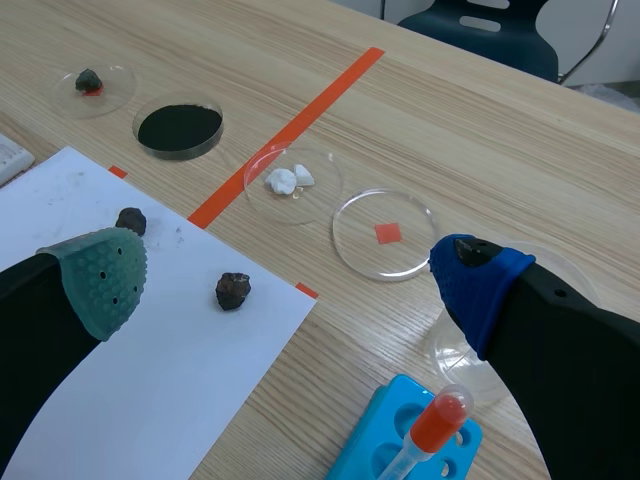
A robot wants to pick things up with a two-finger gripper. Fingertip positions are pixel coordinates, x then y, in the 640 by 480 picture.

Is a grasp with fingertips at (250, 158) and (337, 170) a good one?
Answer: No

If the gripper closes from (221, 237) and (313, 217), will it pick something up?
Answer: No

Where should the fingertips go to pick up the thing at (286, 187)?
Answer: [[288, 156], [289, 213]]

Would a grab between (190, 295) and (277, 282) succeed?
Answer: Yes

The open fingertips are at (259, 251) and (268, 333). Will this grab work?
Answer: No

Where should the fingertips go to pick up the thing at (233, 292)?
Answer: [[204, 306], [265, 280]]

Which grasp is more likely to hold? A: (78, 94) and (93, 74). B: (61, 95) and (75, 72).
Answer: A

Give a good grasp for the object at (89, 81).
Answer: [[67, 84], [115, 86]]

